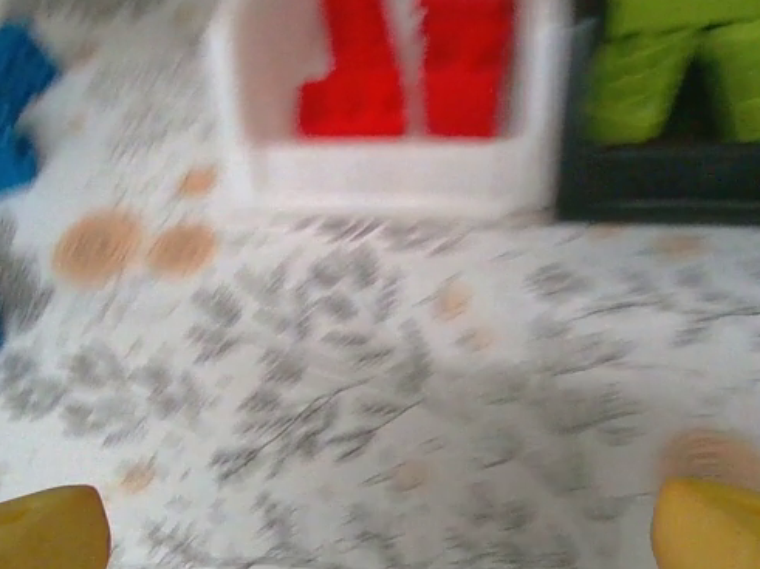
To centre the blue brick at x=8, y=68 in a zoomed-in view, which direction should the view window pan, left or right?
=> left
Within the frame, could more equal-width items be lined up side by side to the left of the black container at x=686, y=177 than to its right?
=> yes
